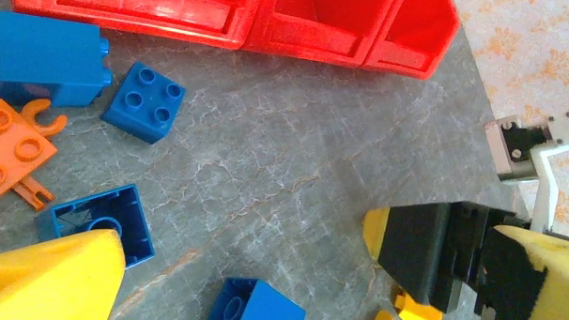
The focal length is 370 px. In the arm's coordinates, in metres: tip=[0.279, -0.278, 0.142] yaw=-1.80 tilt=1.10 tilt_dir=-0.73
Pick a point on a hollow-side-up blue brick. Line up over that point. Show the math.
Hollow-side-up blue brick: pixel (99, 221)
Spot straight below the gripper: (159, 262)
Error right in the picture ≈ -0.025 m
Error up in the picture ≈ 0.014 m
Picture right, in the arm's axes = (cos(yaw), sin(yaw)) = (cos(-1.80), sin(-1.80)) = (-0.227, -0.974)
Picture up, in the arm's axes = (-sin(yaw), cos(yaw)) = (0.974, -0.227)
Move = error right × picture right + error up × picture up = -0.025 × (-0.227, -0.974) + 0.014 × (0.974, -0.227) = (0.019, 0.021) m
New position = tip + move = (0.279, -0.278) + (0.019, 0.021) = (0.298, -0.257) m
Length of the move = √(0.019² + 0.021²) = 0.028 m
Lined up before moving (within 0.02 m)? 0.028 ≥ 0.02, so no
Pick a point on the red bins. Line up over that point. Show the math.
Red bins: pixel (319, 39)
Spot straight below the gripper: (159, 262)
Error right in the picture ≈ 0.098 m
Error up in the picture ≈ 0.160 m
Picture right, in the arm's axes = (cos(yaw), sin(yaw)) = (cos(-1.80), sin(-1.80)) = (-0.227, -0.974)
Picture up, in the arm's axes = (-sin(yaw), cos(yaw)) = (0.974, -0.227)
Move = error right × picture right + error up × picture up = 0.098 × (-0.227, -0.974) + 0.160 × (0.974, -0.227) = (0.134, -0.132) m
New position = tip + move = (0.279, -0.278) + (0.134, -0.132) = (0.413, -0.410) m
Length of the move = √(0.134² + (-0.132)²) = 0.188 m
Lined up before moving (within 0.02 m)? 0.188 ≥ 0.02, so no
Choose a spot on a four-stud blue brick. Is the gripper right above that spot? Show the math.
Four-stud blue brick: pixel (144, 100)
Spot straight below the gripper: (159, 262)
Error right in the picture ≈ -0.011 m
Error up in the picture ≈ 0.079 m
Picture right, in the arm's axes = (cos(yaw), sin(yaw)) = (cos(-1.80), sin(-1.80)) = (-0.227, -0.974)
Picture up, in the arm's axes = (-sin(yaw), cos(yaw)) = (0.974, -0.227)
Move = error right × picture right + error up × picture up = -0.011 × (-0.227, -0.974) + 0.079 × (0.974, -0.227) = (0.079, -0.007) m
New position = tip + move = (0.279, -0.278) + (0.079, -0.007) = (0.358, -0.285) m
Length of the move = √(0.079² + (-0.007)²) = 0.079 m
Lined up (within 0.02 m)? 0.079 ≥ 0.02, so no
